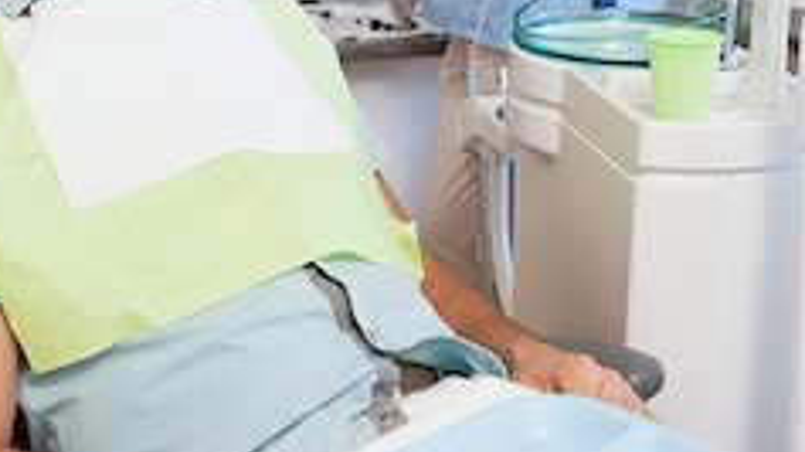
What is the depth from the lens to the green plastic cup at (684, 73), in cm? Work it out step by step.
Opposite edges: (684, 26), (684, 120)
Real size across the line of sight ~ 8.2 cm
Size in the image = 120 - 26 = 94 px
Focal length ~ 1480 px
Distance = focal length * real size / size in the image = 1480 * 8.2 / 94 = 129.1 cm
